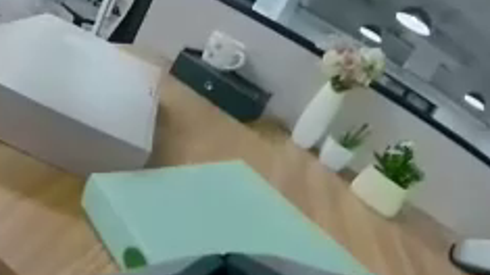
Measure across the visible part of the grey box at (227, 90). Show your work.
Real span ≈ 25.0 cm
Edge pixels: (178, 59), (261, 111)
Span in pixels = sqrt((261 - 178)^2 + (111 - 59)^2) = 98 px
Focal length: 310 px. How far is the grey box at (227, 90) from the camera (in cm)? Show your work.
Distance from the camera = focal length * real span / span in pixels = 310 * 25.0 / 98 = 79.1 cm
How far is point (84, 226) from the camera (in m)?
0.24
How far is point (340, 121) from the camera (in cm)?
85.8
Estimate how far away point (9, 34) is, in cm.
35.0
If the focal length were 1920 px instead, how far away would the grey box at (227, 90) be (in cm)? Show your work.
Distance from the camera = focal length * real span / span in pixels = 1920 * 25.0 / 98 = 489.8 cm
